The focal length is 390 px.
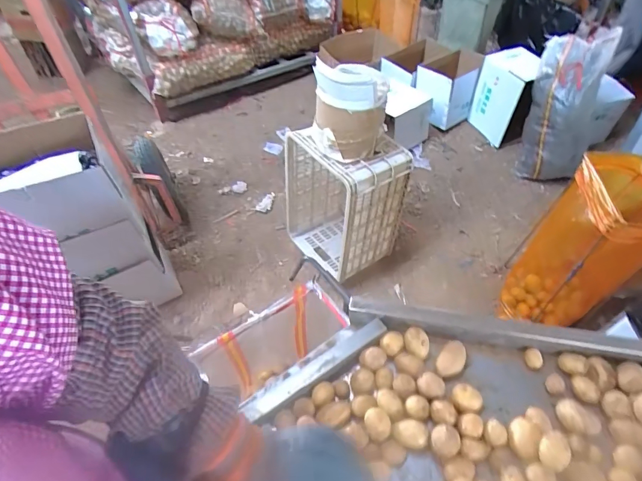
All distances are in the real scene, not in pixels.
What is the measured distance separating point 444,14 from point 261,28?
1.056 m

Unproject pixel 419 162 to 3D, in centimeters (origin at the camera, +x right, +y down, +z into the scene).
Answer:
(50.6, -40.2, 194.2)

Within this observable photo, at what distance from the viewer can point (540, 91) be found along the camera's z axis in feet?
5.718

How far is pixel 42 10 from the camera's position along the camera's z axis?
1089mm

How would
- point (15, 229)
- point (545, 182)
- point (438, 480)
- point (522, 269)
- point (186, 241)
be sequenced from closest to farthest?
point (15, 229), point (438, 480), point (522, 269), point (186, 241), point (545, 182)

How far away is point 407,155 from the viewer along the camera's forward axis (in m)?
1.269

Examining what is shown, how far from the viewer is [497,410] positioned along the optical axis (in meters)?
0.557

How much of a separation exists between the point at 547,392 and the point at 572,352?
7.5cm

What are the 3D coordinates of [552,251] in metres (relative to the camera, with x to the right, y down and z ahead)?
(0.820, 0.040, 1.301)

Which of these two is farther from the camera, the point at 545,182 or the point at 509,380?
the point at 545,182

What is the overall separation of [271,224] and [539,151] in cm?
133.4

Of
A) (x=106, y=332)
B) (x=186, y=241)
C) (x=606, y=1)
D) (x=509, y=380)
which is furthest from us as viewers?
(x=606, y=1)

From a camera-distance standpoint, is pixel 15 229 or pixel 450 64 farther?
pixel 450 64

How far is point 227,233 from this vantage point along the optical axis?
5.611 feet

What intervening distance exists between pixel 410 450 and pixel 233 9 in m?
2.033

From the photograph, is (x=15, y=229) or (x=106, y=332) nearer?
(x=15, y=229)

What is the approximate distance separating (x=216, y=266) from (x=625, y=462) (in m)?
1.380

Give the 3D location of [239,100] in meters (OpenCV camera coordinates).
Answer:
(-0.445, -0.780, 2.201)

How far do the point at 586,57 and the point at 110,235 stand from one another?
1931 millimetres

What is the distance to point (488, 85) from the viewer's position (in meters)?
1.956

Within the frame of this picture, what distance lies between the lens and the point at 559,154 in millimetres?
1792

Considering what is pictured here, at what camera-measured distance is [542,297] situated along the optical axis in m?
1.331

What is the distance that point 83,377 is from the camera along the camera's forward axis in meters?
0.345
